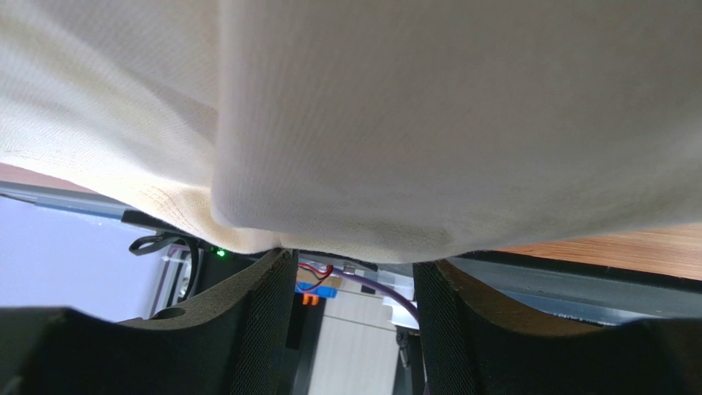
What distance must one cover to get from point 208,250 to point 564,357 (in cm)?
24.5

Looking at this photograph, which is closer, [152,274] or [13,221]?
[13,221]

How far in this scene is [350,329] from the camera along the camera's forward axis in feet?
11.048

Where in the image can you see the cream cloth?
(412, 123)

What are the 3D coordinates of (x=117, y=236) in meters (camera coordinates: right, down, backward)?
(-0.346, 0.051, -0.512)

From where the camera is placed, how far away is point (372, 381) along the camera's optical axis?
304.7 cm

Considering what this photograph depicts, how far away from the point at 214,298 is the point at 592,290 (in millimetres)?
201

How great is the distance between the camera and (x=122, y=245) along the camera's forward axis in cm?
52.0

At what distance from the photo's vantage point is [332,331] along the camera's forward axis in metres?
3.406

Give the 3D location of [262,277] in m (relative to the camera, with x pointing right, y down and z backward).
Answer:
(-0.026, 0.022, -0.101)

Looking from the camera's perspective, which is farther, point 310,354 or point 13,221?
point 310,354

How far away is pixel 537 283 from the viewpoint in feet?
0.683

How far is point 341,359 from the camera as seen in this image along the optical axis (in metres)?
3.219

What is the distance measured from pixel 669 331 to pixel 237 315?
2.80 inches

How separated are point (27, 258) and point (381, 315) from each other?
10.535ft

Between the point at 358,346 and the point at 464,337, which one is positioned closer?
the point at 464,337

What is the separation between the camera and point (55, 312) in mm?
34

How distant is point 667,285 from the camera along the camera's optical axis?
16.0cm
